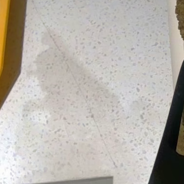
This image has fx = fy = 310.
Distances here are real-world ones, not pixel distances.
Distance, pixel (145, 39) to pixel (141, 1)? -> Around 5.7 centimetres.
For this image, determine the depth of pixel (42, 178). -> The camera is 38.7 centimetres from pixel (42, 178).
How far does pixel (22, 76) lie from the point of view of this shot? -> Roughly 44.8 centimetres from the viewpoint.
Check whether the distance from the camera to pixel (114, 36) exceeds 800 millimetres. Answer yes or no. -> no
